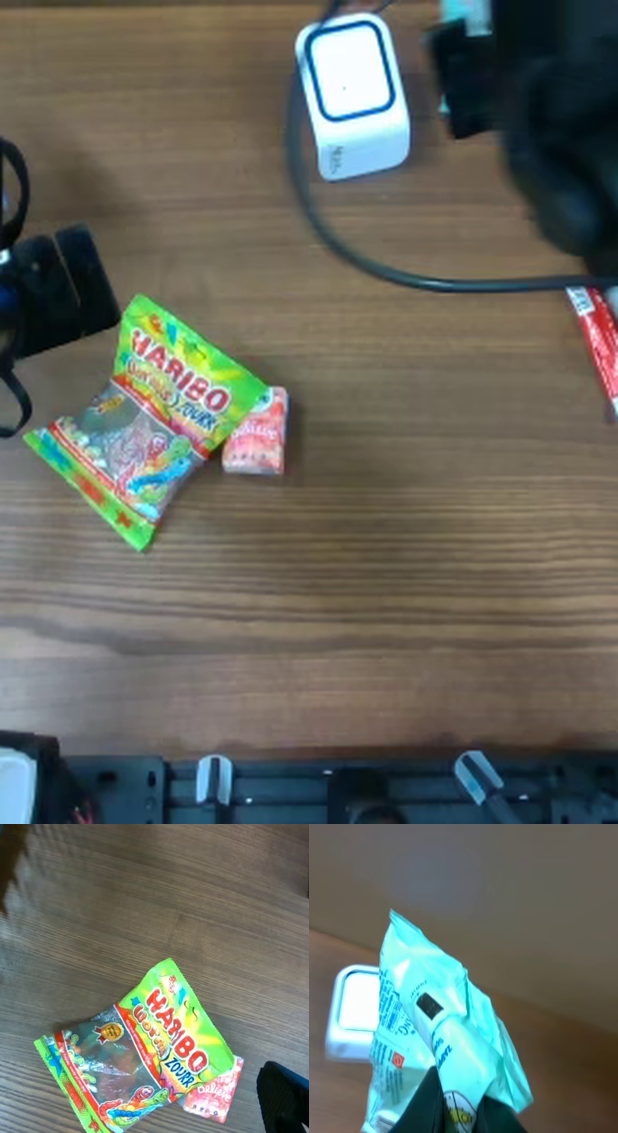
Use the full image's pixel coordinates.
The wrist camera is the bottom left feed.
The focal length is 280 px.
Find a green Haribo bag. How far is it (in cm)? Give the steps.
Location: (141, 1043)
Opposite edges: (67, 1095), (203, 1010)
Apparent span = √((203 − 67)² + (1095 − 1010)²) = 160 px
Actual span ≈ 16.8 cm
Depth = focal length × actual span / apparent span = 280 × 16.8 / 160 = 29.4 cm
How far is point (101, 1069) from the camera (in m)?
0.28
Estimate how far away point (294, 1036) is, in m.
0.35
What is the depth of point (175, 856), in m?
0.34
